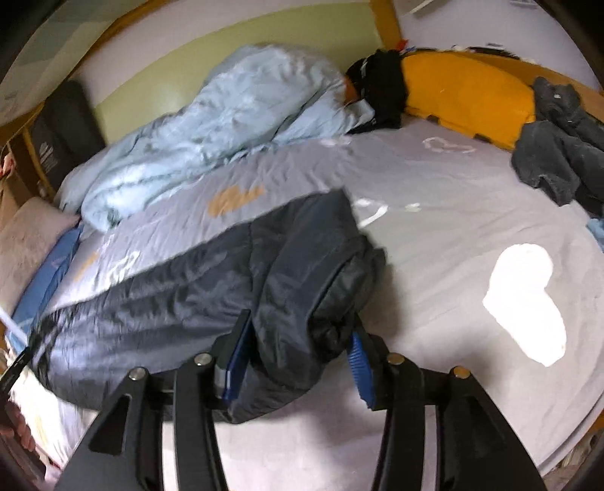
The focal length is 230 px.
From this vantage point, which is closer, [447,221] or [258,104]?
[447,221]

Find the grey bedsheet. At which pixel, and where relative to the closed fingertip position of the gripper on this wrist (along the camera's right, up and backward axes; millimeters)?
[434, 242], offset (147, 51, -96)

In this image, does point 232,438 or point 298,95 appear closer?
point 232,438

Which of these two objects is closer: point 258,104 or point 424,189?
point 424,189

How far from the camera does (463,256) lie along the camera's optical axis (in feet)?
0.647

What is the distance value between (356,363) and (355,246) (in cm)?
5.7

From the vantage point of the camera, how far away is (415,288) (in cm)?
19.8

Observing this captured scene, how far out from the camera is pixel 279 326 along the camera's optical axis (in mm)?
101

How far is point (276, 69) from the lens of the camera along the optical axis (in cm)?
49.0

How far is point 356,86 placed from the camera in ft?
2.256

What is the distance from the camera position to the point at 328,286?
10.2 centimetres

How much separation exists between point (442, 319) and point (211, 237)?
36.4 centimetres

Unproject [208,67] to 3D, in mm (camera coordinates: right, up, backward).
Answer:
(-391, 802, -686)

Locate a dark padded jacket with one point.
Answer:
(211, 287)

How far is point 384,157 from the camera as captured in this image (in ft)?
1.375

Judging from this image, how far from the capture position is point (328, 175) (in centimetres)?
41.6

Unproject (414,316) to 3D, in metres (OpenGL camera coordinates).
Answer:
(0.099, -0.053, -0.180)

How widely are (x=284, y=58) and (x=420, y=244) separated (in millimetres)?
616

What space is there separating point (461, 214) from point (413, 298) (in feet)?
0.476
